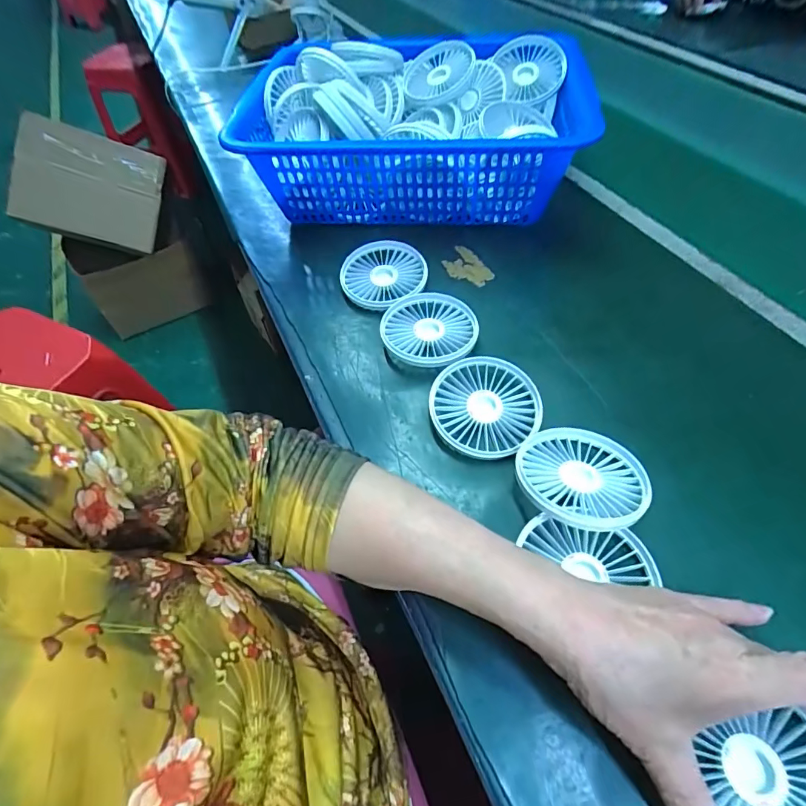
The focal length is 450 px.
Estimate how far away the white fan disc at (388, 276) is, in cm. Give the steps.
Opposite edges: (339, 275), (428, 275)
True size ≈ 9.2 cm
Size in the image = 428 − 339 = 89 px
Depth = focal length × true size ÷ size in the image = 450 × 9.2 ÷ 89 = 46.5 cm
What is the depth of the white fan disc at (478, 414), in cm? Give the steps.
Opposite edges: (428, 406), (543, 406)
True size ≈ 9.4 cm
Size in the image = 543 − 428 = 115 px
Depth = focal length × true size ÷ size in the image = 450 × 9.4 ÷ 115 = 36.8 cm
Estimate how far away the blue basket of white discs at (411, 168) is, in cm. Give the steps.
Opposite edges: (218, 141), (604, 126)
True size ≈ 47.1 cm
Size in the image = √((604 − 218)² + (141 − 126)²) = 386 px
Depth = focal length × true size ÷ size in the image = 450 × 47.1 ÷ 386 = 54.9 cm
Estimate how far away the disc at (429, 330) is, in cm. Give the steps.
Opposite edges: (379, 329), (479, 329)
True size ≈ 9.4 cm
Size in the image = 479 − 379 = 100 px
Depth = focal length × true size ÷ size in the image = 450 × 9.4 ÷ 100 = 42.3 cm
